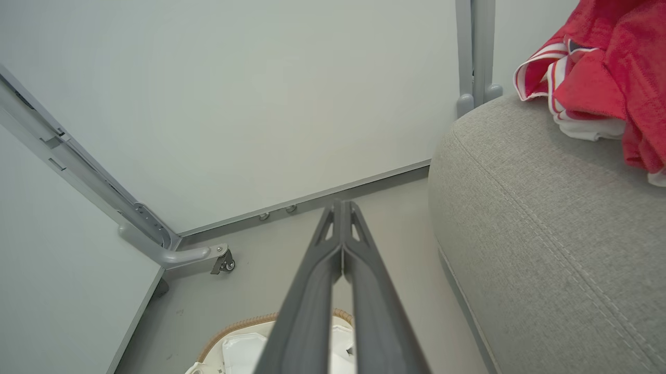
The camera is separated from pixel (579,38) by 20.5 cm.
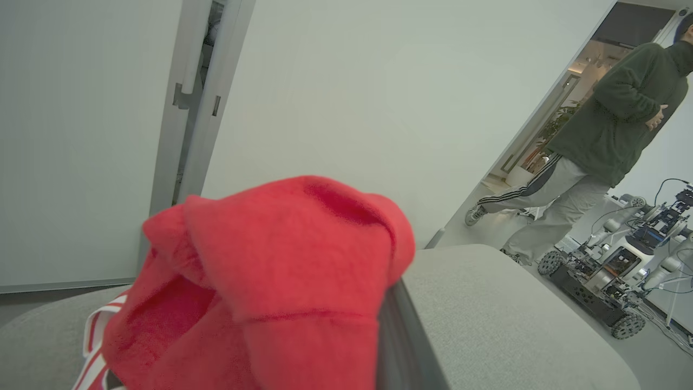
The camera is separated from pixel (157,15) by 34.3 cm.
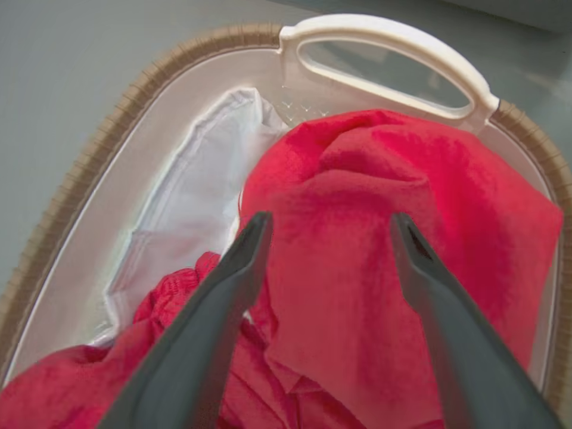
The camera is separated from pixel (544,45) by 29.6 cm.
